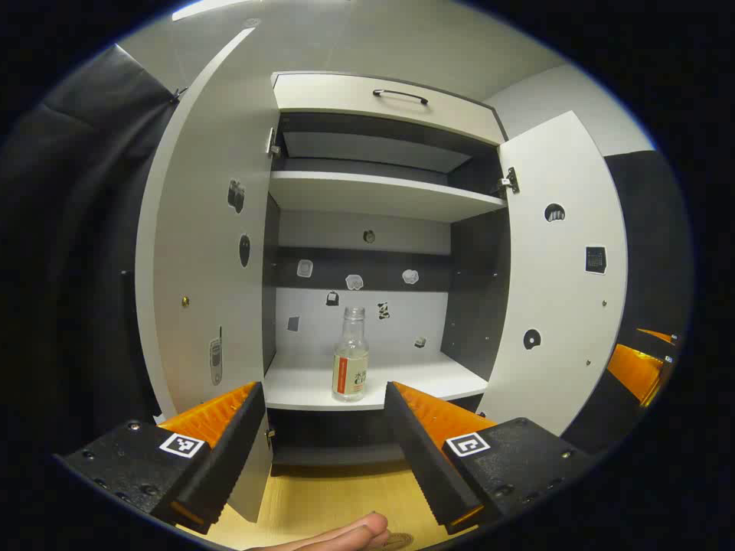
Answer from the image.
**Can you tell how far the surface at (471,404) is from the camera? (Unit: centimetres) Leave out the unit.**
47.0

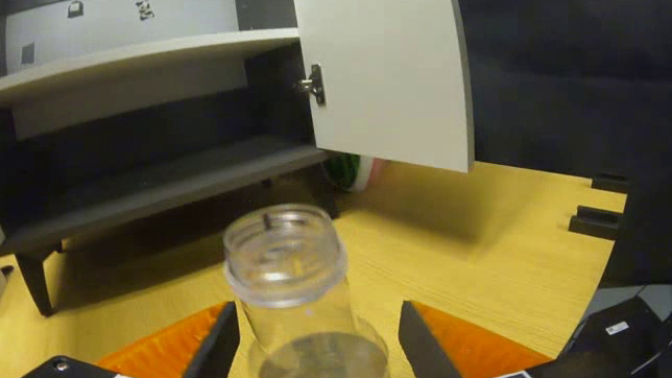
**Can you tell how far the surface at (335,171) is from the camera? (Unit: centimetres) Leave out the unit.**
60.7

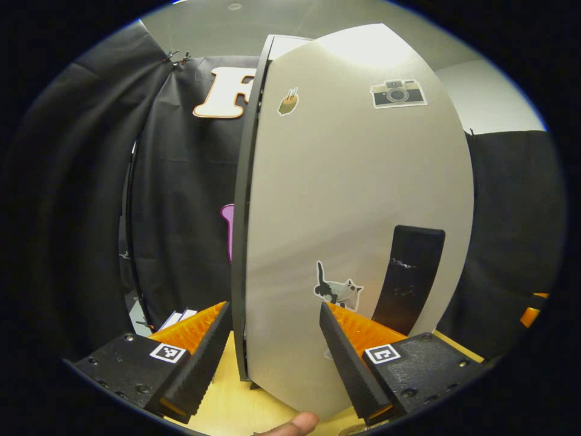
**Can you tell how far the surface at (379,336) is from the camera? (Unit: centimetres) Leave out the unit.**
8.6

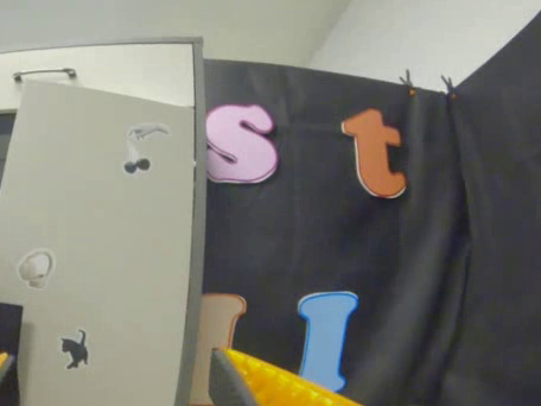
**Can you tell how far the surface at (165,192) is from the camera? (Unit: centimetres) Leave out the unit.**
50.4

